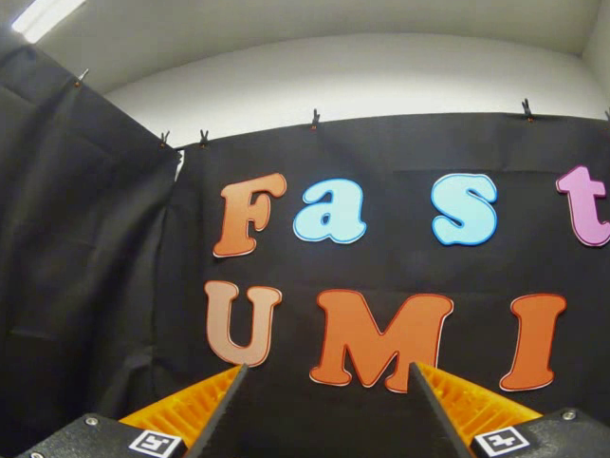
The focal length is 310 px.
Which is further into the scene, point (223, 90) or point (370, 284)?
point (223, 90)
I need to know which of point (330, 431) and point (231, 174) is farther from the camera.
point (231, 174)
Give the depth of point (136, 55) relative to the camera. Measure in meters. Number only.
2.37
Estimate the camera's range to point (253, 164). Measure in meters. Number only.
1.20
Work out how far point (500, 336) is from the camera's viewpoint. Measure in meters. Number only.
0.61
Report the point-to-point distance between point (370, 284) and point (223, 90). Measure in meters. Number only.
2.12
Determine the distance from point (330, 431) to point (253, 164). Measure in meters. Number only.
1.10
